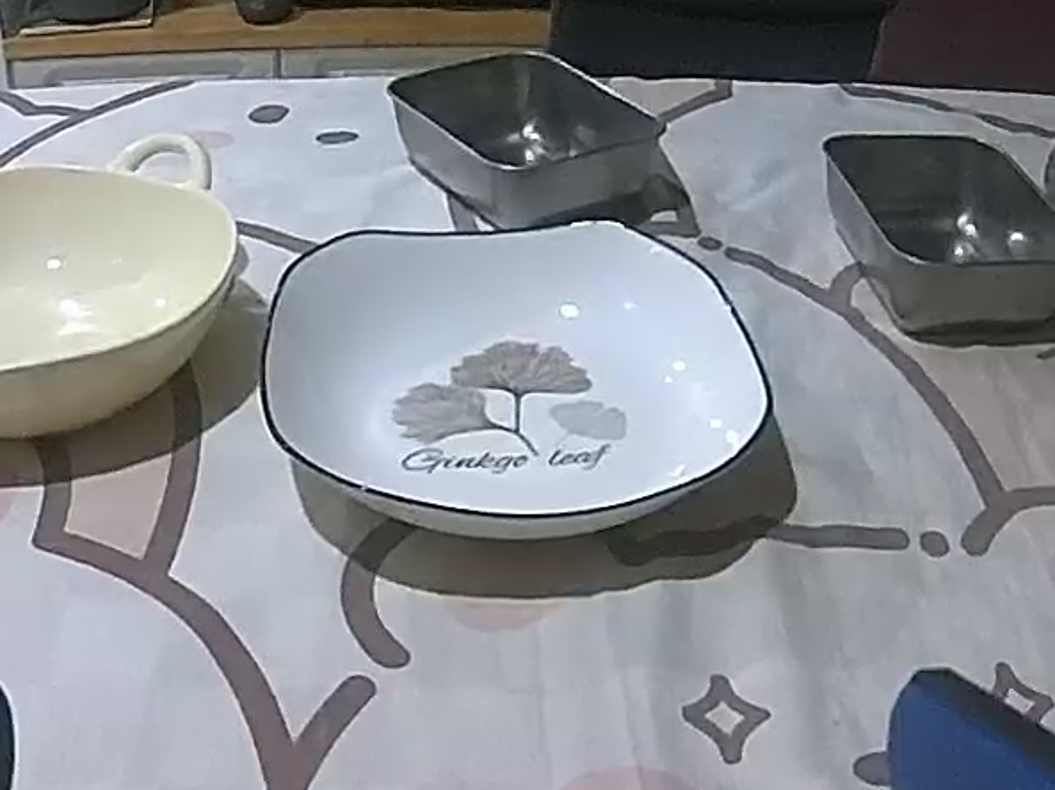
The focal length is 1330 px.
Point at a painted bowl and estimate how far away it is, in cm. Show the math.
Pixel: (518, 386)
Edge pixels: (262, 393), (761, 372)
Size in pixels = sqrt((761 - 262)^2 + (393 - 372)^2) = 499 px
Real size: about 19.5 cm
Depth = focal length * real size / size in pixels = 1330 * 19.5 / 499 = 52.0 cm
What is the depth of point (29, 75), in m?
2.367
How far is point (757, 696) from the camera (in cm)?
41.7
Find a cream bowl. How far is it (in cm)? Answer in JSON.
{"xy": [32, 298], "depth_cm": 61.1}
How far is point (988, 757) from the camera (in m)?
0.117
